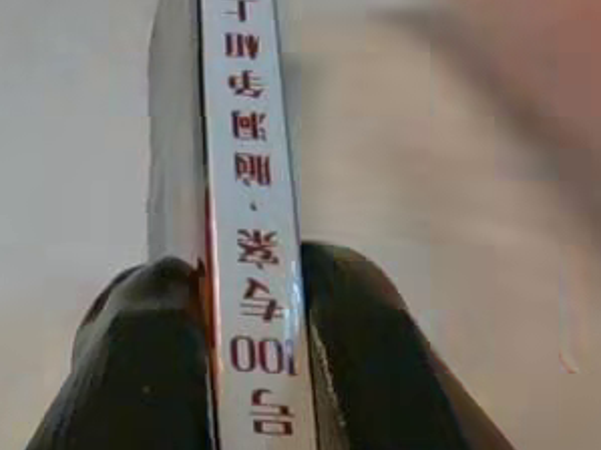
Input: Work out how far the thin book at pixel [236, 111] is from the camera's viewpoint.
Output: 9.3 cm
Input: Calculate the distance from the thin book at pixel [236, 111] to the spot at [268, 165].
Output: 0.8 cm
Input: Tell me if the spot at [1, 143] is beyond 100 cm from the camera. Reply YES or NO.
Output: NO
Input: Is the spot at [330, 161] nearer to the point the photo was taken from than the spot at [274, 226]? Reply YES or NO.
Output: NO
